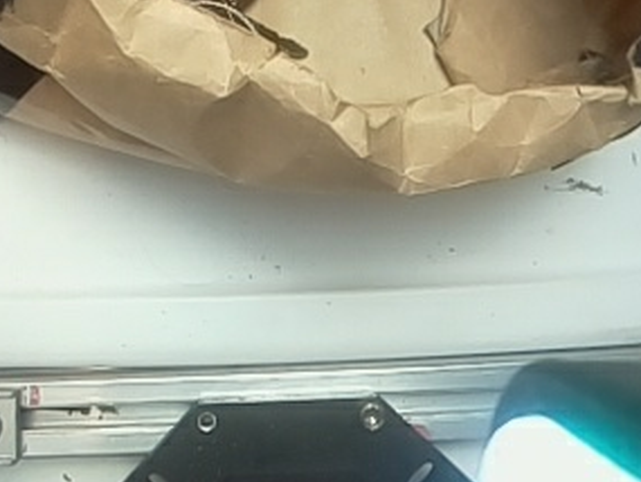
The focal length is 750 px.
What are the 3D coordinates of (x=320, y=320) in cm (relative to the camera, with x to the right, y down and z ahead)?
(0.0, 3.0, 29.0)

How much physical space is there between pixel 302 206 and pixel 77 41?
0.414ft

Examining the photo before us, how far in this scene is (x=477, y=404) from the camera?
0.300m

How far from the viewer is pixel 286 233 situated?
0.942 ft

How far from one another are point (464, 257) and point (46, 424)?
0.172 metres

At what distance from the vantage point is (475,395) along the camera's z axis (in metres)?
0.300

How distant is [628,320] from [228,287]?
0.155 meters

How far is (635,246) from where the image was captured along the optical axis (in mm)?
308

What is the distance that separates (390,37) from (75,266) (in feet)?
0.499

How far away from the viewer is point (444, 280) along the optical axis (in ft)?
0.974

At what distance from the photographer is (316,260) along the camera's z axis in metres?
0.289

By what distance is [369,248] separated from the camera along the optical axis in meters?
0.292

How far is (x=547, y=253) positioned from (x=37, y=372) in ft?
0.661

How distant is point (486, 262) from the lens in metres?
0.299

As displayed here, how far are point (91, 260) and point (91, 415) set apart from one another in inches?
2.32

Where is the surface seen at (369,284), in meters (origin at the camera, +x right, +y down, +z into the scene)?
(0.019, 0.017, 0.292)

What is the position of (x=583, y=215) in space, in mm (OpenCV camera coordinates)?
(102, -10, 305)

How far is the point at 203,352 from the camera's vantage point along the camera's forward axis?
283 mm
